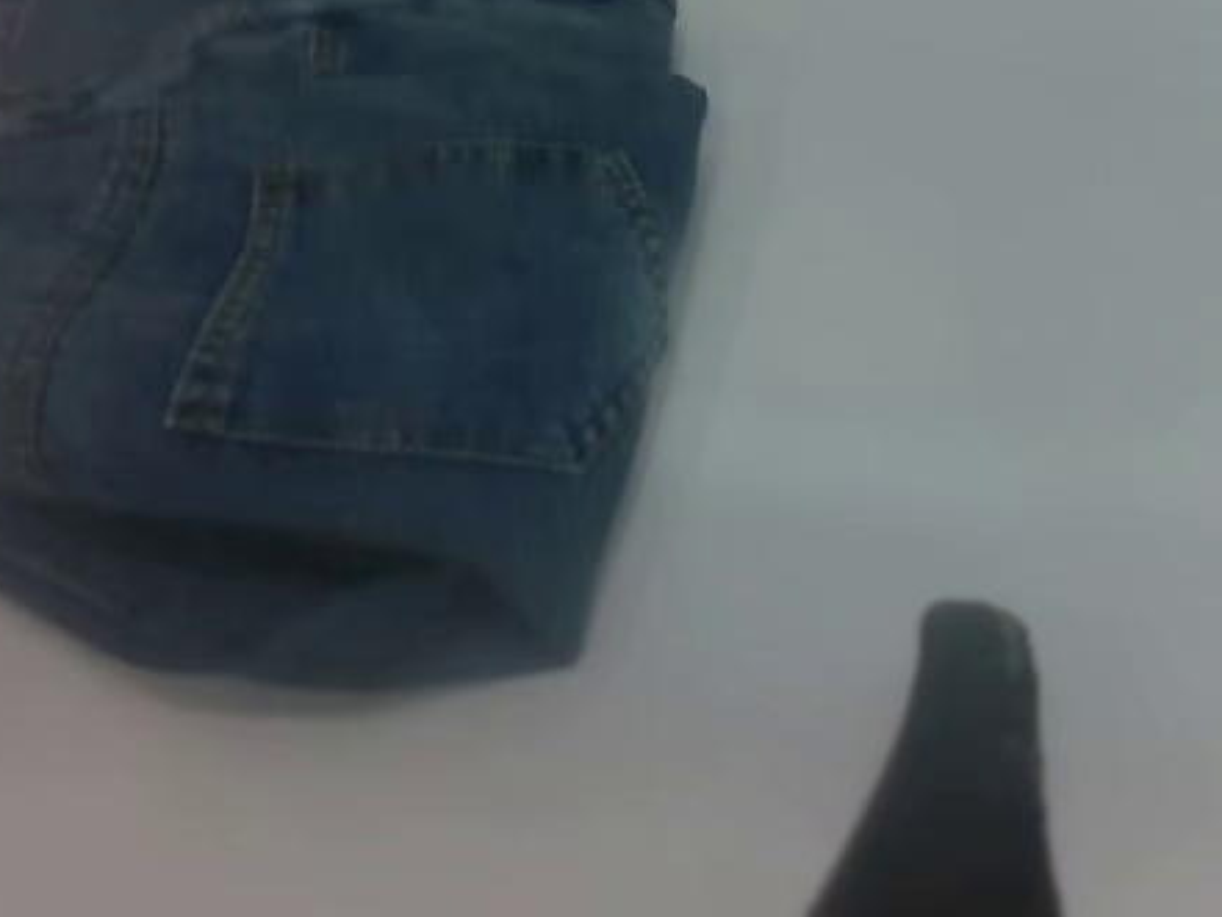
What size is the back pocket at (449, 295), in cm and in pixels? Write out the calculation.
Actual size: about 12.9 cm
Endpoints: (227, 276), (663, 315)
Size in pixels = sqrt((663 - 227)^2 + (315 - 276)^2) = 438 px
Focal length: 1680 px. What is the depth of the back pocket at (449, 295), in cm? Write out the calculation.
Depth = focal length * actual size / size in pixels = 1680 * 12.9 / 438 = 49.5 cm
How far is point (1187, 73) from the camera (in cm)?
63.6
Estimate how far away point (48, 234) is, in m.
0.503
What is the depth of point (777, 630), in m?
0.484
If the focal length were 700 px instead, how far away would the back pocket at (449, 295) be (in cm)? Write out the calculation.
Depth = focal length * actual size / size in pixels = 700 * 12.9 / 438 = 20.6 cm
